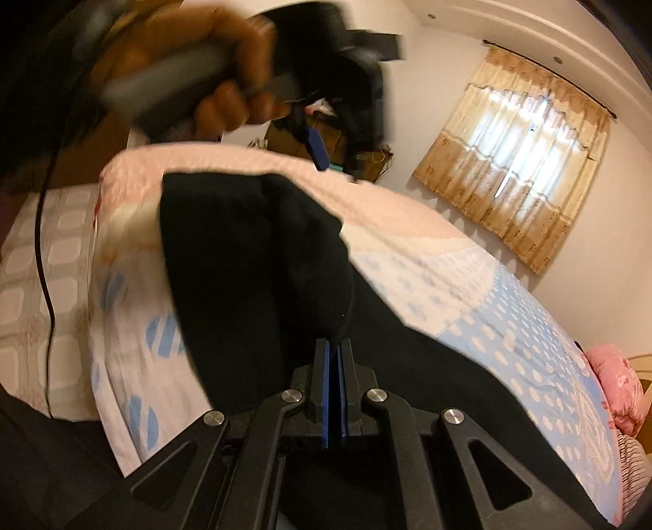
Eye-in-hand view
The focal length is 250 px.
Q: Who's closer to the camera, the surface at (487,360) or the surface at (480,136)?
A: surface at (487,360)
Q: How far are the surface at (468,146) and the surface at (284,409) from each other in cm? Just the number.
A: 246
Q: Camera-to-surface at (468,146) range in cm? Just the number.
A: 176
